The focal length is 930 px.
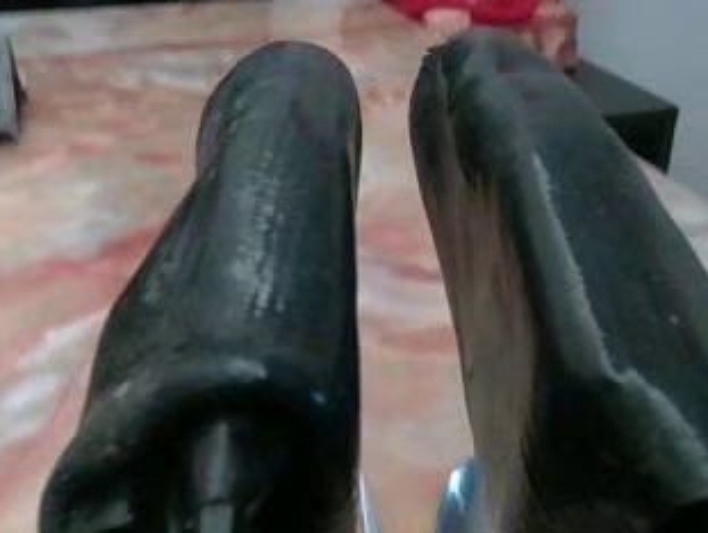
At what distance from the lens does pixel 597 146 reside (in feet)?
0.25

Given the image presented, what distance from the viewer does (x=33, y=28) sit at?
75.3 cm

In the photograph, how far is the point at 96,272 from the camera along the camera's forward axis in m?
0.38

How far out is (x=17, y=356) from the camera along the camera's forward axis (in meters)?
0.33

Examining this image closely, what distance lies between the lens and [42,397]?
309mm

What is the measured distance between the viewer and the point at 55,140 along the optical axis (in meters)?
0.52

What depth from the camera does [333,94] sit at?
0.283 ft

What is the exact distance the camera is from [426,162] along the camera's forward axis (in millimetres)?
98

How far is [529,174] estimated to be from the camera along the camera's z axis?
0.233ft
